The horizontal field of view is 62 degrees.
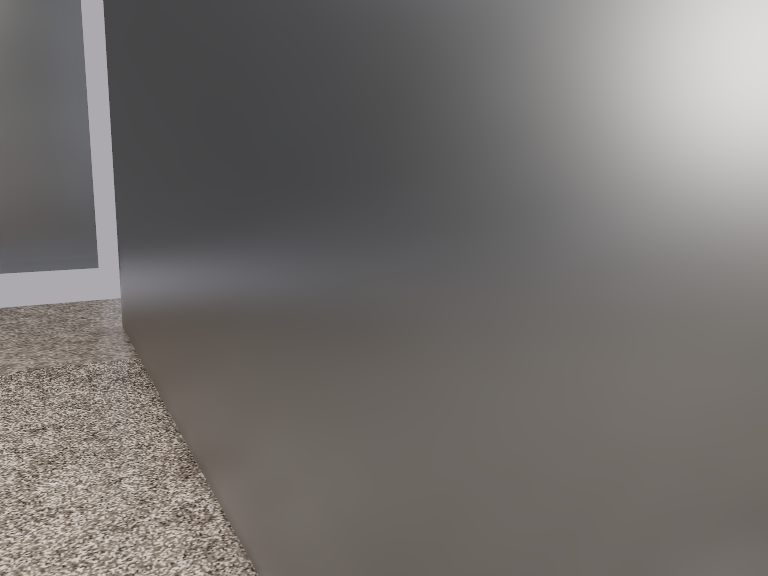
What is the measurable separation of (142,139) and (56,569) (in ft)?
4.370

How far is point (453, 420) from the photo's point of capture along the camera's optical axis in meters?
0.634

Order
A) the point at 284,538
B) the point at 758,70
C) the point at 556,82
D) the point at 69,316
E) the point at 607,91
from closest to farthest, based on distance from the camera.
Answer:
1. the point at 758,70
2. the point at 607,91
3. the point at 556,82
4. the point at 284,538
5. the point at 69,316

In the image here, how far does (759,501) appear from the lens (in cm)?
36.7

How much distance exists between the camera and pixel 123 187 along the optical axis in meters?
2.564

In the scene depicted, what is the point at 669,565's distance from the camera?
0.424 meters

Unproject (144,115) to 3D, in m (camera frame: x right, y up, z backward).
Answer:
(-0.763, 0.549, -2.017)

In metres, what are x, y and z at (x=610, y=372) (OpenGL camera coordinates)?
(0.163, -0.061, -0.455)

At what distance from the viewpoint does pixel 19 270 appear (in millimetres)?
4045

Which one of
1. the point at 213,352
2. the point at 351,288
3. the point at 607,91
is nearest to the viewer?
the point at 607,91

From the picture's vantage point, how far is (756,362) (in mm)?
362

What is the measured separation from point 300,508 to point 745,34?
3.021ft

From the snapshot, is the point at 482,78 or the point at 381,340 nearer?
the point at 482,78

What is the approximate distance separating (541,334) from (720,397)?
0.154 meters

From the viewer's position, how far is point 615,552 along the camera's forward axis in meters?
0.464

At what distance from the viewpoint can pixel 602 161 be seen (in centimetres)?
44.6

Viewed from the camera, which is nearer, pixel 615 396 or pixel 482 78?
pixel 615 396

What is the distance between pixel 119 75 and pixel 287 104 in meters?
1.782

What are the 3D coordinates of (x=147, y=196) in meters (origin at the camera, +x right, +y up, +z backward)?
(-0.780, 0.302, -2.087)

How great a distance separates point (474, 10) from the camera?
555 millimetres

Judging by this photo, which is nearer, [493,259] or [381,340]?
[493,259]

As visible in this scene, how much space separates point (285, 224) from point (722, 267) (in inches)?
28.54

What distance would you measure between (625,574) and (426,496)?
267mm
